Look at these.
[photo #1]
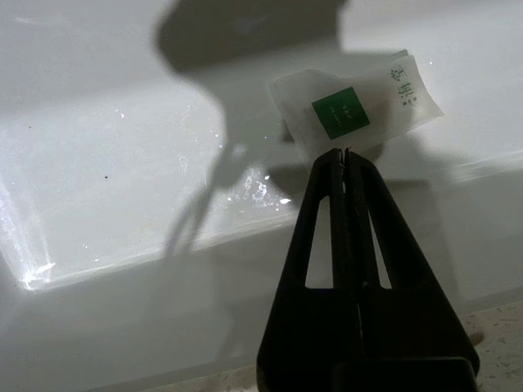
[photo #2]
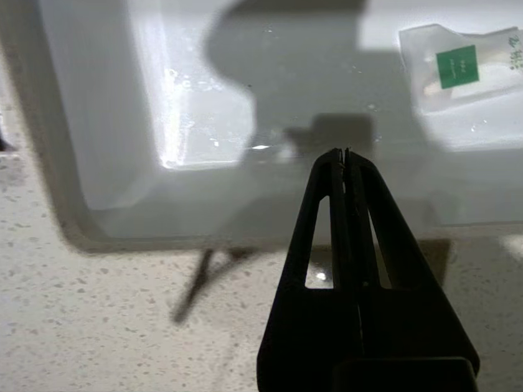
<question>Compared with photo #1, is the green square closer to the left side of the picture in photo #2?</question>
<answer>no</answer>
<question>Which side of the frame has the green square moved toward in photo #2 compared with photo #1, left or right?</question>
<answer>right</answer>
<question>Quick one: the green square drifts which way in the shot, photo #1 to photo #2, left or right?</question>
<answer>right</answer>
